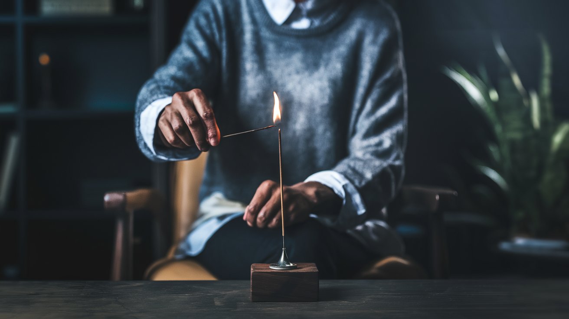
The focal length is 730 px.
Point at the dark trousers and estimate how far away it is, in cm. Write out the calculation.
Position in the image: (268, 250)
Edge pixels: (194, 257), (375, 257)
Size in the image = 375 - 194 = 181 px
Real size ≈ 33.0 cm
Distance from the camera = focal length · real size / size in the image = 730 · 33.0 / 181 = 133.1 cm
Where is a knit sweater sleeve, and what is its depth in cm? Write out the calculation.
Position in the image: (377, 128)
Edge pixels: (362, 222), (390, 8)
Size in the image = √((390 - 362)² + (222 - 8)²) = 216 px
Real size ≈ 43.3 cm
Distance from the camera = focal length · real size / size in the image = 730 · 43.3 / 216 = 146.3 cm
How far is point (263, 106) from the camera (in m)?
1.48
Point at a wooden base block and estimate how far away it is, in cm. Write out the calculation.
Position in the image: (284, 283)
Edge pixels: (251, 284), (317, 283)
Size in the image = √((317 - 251)² + (284 - 283)²) = 66 px
Real size ≈ 9.2 cm
Distance from the camera = focal length · real size / size in the image = 730 · 9.2 / 66 = 101.8 cm
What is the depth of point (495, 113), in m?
1.83
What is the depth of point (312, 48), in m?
1.48
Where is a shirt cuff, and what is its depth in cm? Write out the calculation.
Position in the image: (341, 191)
Edge pixels: (318, 171), (364, 213)
Size in the image = √((364 - 318)² + (213 - 171)²) = 62 px
Real size ≈ 11.5 cm
Distance from the camera = focal length · real size / size in the image = 730 · 11.5 / 62 = 135.4 cm
